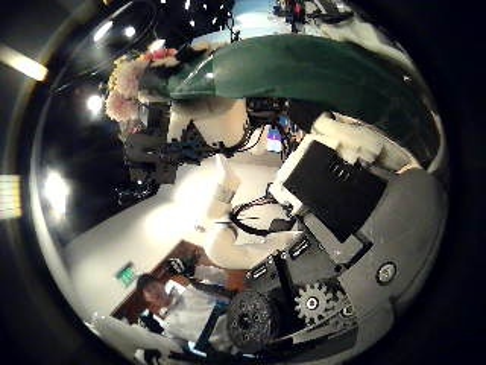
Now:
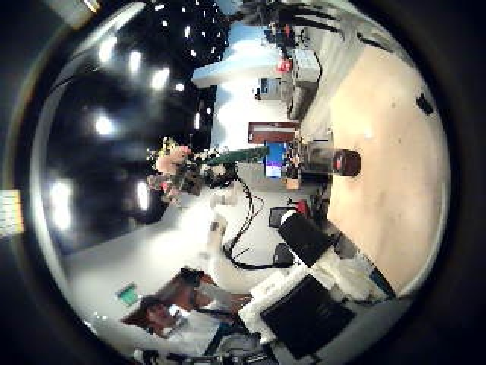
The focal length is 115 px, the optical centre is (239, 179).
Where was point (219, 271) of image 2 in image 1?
[216, 246]
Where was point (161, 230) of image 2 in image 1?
[157, 204]
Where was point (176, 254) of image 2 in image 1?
[173, 228]
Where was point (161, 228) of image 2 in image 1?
[157, 202]
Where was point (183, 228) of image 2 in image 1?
[178, 201]
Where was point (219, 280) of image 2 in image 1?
[216, 256]
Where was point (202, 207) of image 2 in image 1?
[199, 180]
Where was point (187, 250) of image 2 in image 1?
[183, 223]
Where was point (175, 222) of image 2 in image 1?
[171, 196]
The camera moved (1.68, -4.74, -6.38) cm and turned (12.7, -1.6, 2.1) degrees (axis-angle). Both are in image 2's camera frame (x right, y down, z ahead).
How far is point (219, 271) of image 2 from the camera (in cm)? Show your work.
Match in image 1: (216, 246)
Lens distortion: too large to triangulate
Depth by eye ≈ 32.1 cm
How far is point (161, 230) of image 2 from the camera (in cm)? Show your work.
Match in image 1: (157, 204)
Lens distortion: too large to triangulate
Depth by eye ≈ 207.2 cm
